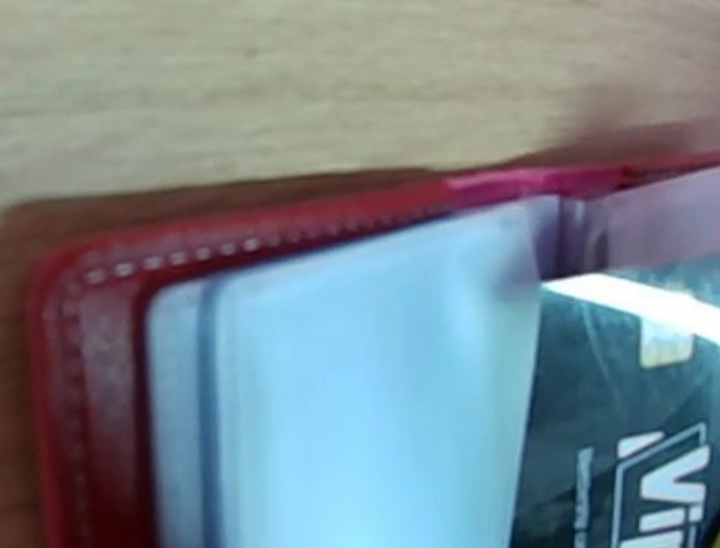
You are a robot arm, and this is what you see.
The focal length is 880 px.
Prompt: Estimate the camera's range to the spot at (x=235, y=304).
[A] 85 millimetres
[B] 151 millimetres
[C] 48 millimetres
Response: [A]

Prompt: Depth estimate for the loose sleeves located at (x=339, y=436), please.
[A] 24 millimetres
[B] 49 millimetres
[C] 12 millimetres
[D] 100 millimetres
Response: [D]

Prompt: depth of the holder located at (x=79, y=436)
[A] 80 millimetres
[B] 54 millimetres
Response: [A]

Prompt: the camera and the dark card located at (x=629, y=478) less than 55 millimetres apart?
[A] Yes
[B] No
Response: [B]

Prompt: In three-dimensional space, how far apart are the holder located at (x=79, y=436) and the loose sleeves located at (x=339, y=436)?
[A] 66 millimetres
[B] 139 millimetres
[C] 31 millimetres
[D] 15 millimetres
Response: [C]

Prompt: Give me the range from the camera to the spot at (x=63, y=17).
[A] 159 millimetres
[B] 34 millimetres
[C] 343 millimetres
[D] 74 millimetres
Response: [D]

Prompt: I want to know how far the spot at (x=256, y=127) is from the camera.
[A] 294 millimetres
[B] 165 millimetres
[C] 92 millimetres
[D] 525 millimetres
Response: [C]

